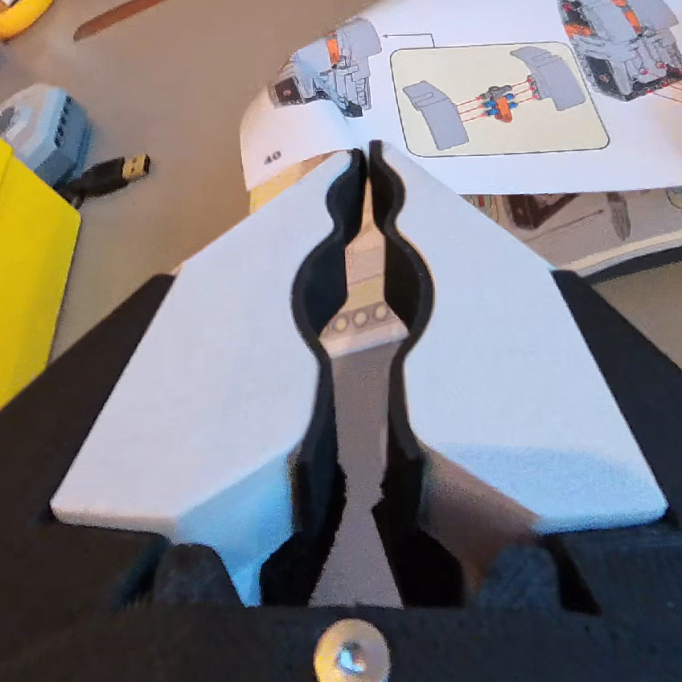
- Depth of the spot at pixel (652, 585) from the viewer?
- approximately 2.5 inches
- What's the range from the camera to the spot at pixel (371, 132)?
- approximately 6.1 inches
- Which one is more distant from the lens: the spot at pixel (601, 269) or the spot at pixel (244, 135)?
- the spot at pixel (601, 269)
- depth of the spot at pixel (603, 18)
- approximately 6.8 inches
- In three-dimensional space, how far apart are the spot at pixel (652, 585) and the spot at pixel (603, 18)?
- approximately 6.6 inches
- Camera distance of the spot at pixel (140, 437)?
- approximately 3.0 inches
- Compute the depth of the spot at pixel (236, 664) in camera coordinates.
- approximately 2.2 inches
